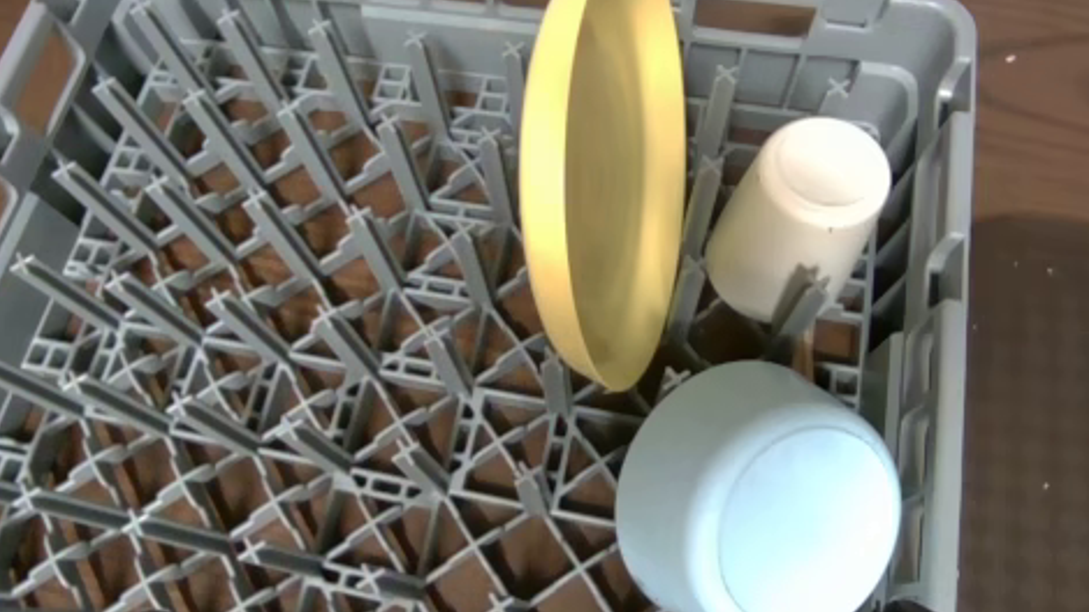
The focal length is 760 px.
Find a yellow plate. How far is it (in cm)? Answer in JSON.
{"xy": [601, 151], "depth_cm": 35.5}
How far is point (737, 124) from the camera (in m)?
0.453
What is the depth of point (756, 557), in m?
0.282
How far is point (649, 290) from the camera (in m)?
0.382
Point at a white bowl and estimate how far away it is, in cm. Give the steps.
Position in the image: (756, 494)
Endpoints: (638, 438), (879, 576)
Apparent size = sqrt((879 - 638)^2 + (576 - 438)^2) = 278 px
True size ≈ 10.7 cm
Depth = focal length * true size / apparent size = 760 * 10.7 / 278 = 29.3 cm
